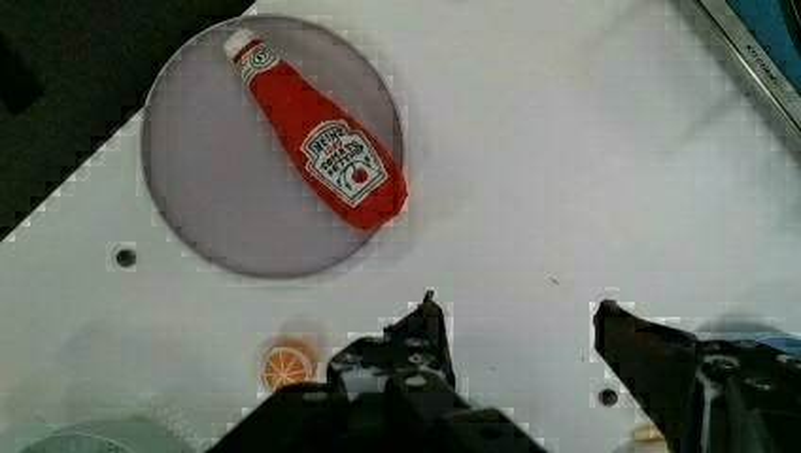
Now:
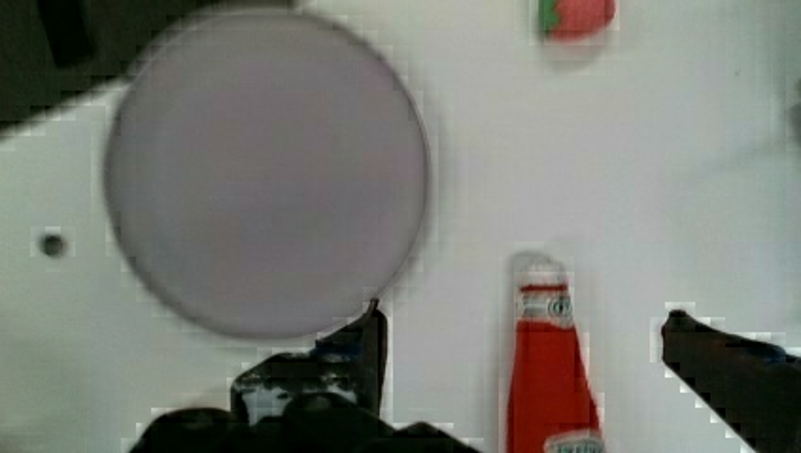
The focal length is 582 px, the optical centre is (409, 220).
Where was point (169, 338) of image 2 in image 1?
hidden
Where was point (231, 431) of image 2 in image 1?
on the gripper
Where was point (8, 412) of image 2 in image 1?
out of view
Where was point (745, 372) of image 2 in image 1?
on the gripper
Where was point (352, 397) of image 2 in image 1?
on the gripper
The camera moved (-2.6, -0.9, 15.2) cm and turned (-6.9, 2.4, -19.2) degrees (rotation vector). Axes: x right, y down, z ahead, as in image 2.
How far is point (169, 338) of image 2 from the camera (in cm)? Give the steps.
In image 1: hidden, so can't triangulate
Depth by eye ≈ 40.5 cm
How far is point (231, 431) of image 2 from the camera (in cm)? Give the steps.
In image 1: it moves with the camera, so can't triangulate
Depth by eye ≈ 9.5 cm
